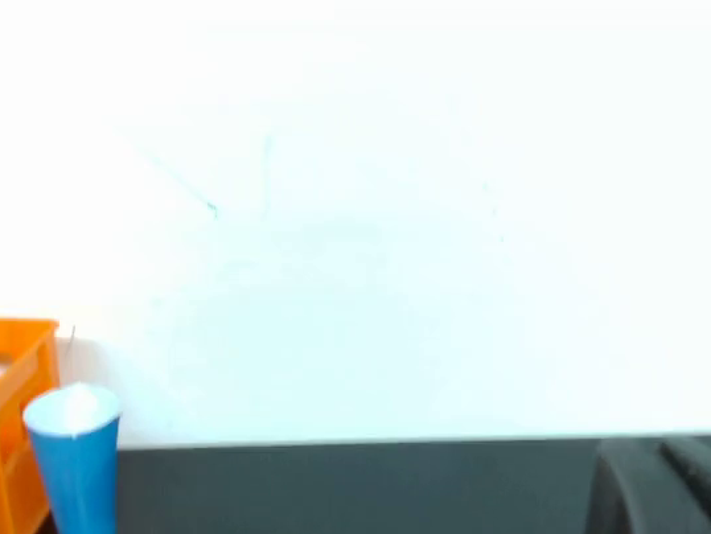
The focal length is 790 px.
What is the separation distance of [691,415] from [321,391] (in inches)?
11.99

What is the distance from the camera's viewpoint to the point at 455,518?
55.2 cm

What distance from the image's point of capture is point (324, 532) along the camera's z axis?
53.2 cm

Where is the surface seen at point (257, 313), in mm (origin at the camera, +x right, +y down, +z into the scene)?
(-77, 37, 615)

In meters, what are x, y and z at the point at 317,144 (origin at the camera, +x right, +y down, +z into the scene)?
(-0.027, -0.087, 0.567)

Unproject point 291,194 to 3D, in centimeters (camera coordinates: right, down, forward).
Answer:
(-4.7, -5.3, 58.0)

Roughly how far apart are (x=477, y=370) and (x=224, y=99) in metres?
0.291

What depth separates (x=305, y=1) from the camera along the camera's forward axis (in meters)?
0.528

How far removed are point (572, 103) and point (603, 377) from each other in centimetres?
22.6

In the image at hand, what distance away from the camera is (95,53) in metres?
0.536

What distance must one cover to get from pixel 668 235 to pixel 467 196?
15.4 centimetres

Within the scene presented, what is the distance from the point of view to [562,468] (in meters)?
0.616

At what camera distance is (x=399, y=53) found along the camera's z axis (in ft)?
1.784

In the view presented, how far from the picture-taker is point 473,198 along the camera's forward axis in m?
0.587

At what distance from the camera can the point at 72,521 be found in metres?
0.452

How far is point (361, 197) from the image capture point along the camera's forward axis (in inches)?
22.93

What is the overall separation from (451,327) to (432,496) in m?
0.131

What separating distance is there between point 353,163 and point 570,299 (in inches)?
7.90
